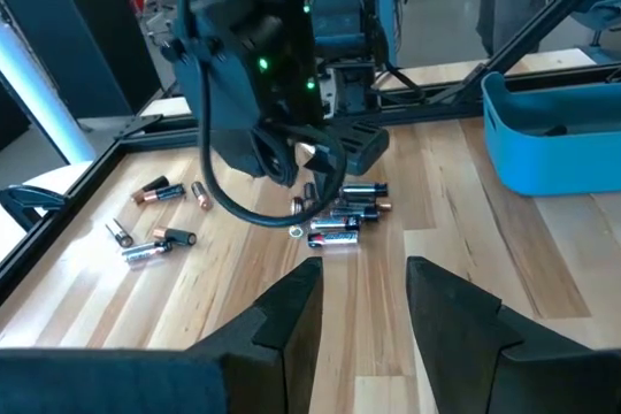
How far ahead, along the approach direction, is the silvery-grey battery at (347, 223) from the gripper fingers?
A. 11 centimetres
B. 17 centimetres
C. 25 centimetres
C
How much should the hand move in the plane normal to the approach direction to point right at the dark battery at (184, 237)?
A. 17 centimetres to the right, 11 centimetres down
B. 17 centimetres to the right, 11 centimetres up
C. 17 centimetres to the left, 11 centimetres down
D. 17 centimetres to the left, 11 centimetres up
C
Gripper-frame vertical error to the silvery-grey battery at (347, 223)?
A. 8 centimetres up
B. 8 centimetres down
B
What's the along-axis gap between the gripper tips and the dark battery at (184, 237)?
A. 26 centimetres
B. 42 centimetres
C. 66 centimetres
A
